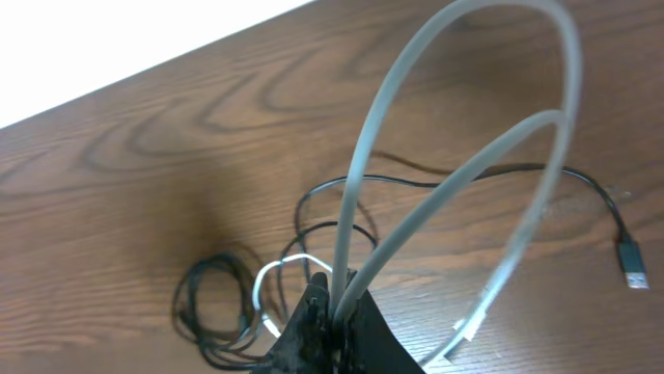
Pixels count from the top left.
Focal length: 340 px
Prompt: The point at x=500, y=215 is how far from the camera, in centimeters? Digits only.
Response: 33.3

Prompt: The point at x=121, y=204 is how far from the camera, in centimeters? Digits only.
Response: 45.8

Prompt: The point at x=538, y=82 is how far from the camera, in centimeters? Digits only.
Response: 33.6

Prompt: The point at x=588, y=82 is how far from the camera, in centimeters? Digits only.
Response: 32.4

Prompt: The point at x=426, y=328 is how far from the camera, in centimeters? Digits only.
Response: 34.0

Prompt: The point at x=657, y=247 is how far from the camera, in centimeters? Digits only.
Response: 29.7

